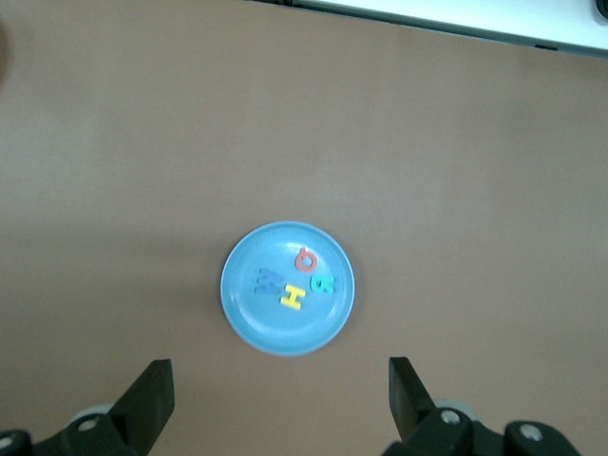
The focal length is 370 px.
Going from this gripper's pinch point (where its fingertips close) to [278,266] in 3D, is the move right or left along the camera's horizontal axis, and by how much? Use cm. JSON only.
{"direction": "left", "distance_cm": 3.1}

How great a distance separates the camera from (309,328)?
560 mm

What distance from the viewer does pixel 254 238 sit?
21.51 inches

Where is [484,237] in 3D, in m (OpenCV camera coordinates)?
(0.277, 0.012, 0.570)

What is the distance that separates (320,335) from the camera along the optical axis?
552mm

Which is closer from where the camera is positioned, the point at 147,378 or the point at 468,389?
the point at 147,378

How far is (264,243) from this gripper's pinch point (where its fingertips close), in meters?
0.398

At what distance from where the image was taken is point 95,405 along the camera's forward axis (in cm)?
56.1

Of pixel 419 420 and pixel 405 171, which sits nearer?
pixel 419 420

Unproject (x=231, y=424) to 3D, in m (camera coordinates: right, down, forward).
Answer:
(-0.116, 0.302, 0.567)

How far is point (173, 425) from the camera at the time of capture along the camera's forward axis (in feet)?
1.852

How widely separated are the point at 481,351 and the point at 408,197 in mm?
268

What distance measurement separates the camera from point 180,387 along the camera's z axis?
56.4 centimetres

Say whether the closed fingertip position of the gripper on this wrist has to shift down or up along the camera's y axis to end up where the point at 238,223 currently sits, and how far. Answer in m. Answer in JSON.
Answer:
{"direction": "up", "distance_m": 0.069}

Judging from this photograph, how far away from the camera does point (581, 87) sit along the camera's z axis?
57.0cm

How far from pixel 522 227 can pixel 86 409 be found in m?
0.733

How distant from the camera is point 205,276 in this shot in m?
0.562

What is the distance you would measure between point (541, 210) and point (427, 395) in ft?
1.860

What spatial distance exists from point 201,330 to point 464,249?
424 mm

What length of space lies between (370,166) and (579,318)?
408 mm

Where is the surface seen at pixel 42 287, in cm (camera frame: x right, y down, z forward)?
(-40.2, 8.8, 55.5)

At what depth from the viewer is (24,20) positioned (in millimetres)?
546

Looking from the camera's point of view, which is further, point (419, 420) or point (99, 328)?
point (99, 328)

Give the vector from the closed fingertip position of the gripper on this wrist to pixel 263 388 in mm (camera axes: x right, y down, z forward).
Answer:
(-55, 186, 403)

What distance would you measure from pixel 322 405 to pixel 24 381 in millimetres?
459
